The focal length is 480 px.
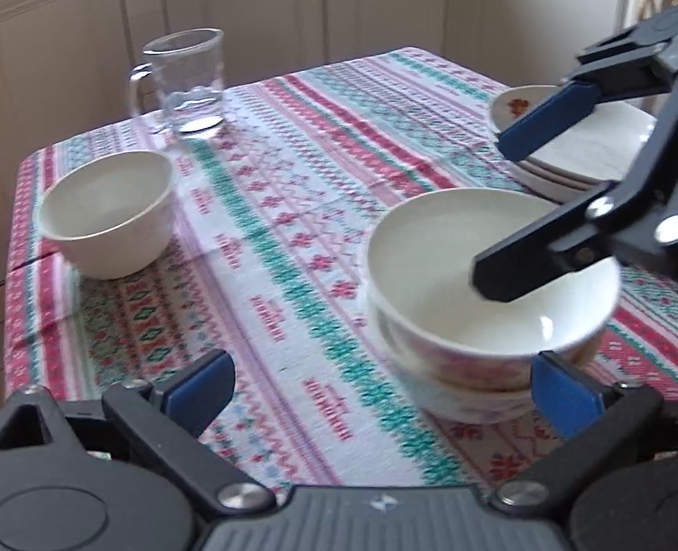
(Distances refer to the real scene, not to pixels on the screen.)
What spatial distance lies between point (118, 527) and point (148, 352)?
22.4 cm

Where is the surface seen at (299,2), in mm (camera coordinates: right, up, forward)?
(-103, 623, 970)

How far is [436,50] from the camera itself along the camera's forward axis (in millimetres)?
1227

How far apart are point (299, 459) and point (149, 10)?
0.95 m

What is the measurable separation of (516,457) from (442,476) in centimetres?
3.6

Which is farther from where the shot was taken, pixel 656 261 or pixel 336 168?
pixel 336 168

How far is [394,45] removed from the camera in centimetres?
116.1

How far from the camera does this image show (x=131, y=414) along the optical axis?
91 millimetres

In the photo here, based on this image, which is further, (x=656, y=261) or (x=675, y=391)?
(x=675, y=391)

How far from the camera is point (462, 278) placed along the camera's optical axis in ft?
0.74

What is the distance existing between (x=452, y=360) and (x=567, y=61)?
1.00 m

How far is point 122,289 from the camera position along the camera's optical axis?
295 mm

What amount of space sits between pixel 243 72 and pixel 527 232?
1.03 m

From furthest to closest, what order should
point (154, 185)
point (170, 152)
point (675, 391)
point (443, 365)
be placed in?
1. point (170, 152)
2. point (154, 185)
3. point (675, 391)
4. point (443, 365)

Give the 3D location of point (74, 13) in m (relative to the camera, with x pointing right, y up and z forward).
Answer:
(-0.542, 0.502, 0.735)

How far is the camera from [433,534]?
5.2 cm

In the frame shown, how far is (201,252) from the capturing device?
12.64 inches

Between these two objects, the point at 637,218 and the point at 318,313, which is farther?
the point at 318,313

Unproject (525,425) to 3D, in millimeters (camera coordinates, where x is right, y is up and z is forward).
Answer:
(88, -73, 210)

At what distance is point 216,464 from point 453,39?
1.35 metres

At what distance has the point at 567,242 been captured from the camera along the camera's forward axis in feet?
0.40

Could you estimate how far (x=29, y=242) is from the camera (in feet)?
1.12

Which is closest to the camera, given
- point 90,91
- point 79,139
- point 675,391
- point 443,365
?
point 443,365
